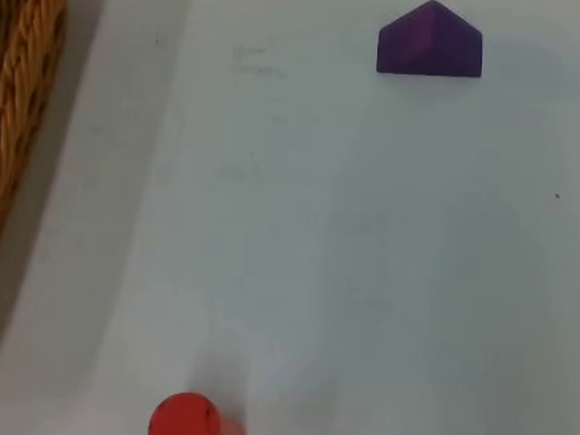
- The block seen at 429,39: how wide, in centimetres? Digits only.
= 4
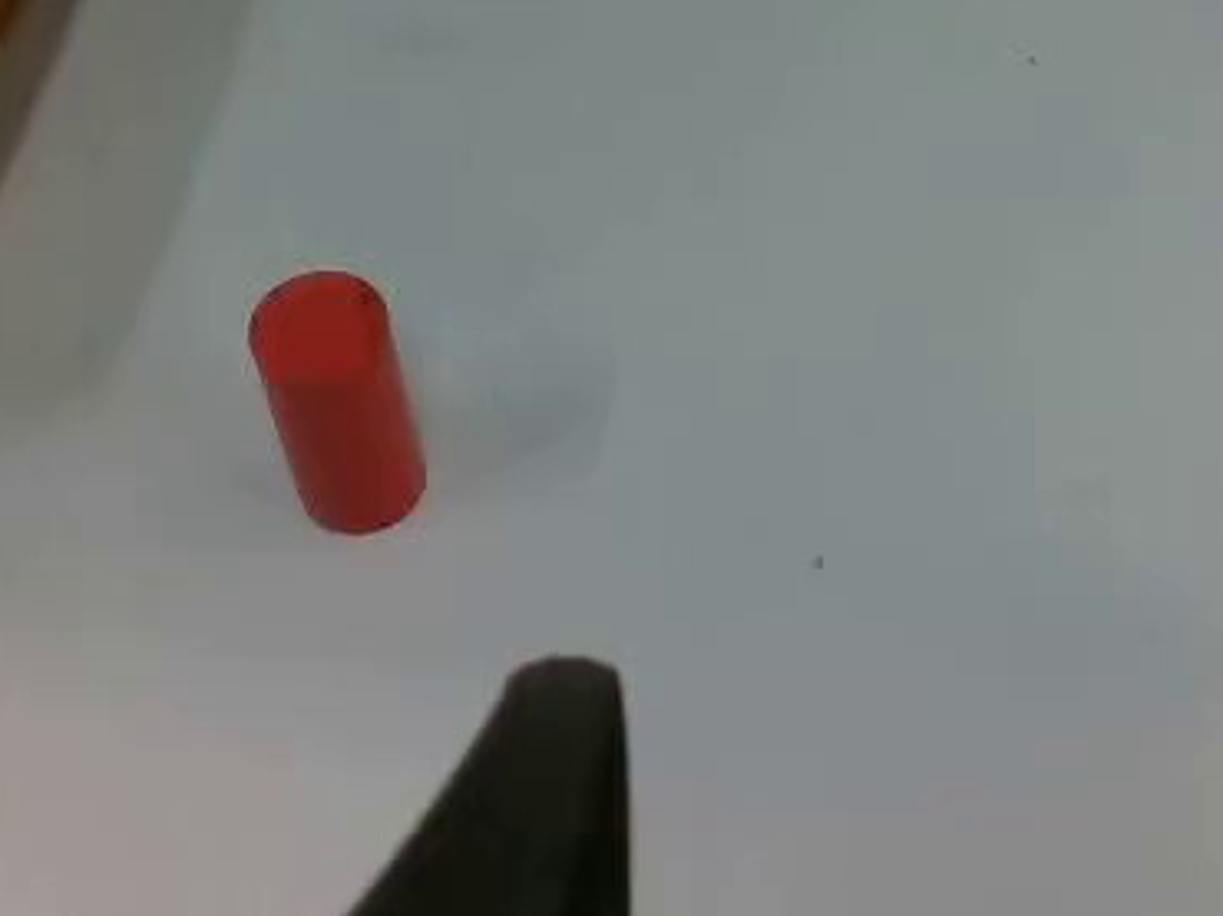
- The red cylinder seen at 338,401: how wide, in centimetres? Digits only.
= 3
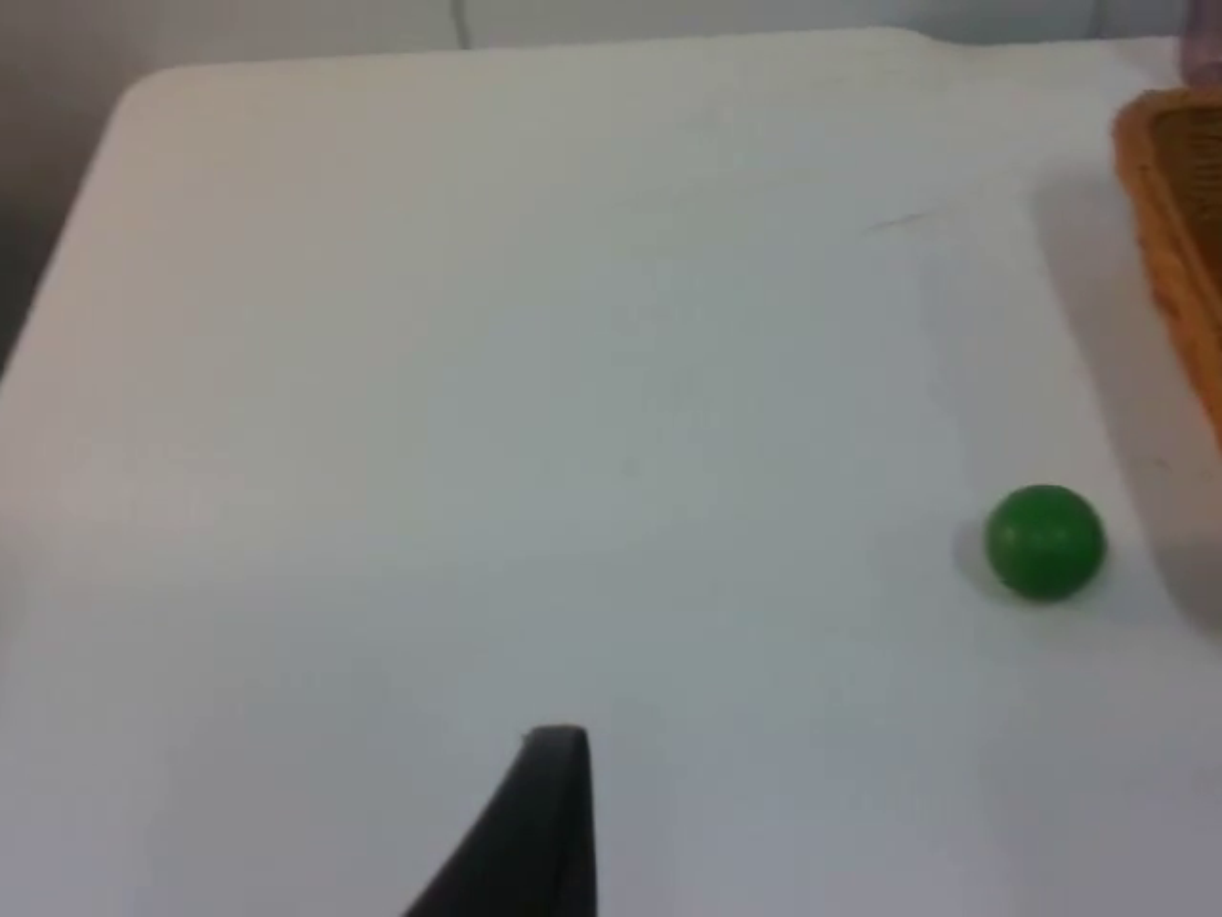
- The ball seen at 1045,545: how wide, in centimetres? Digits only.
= 5
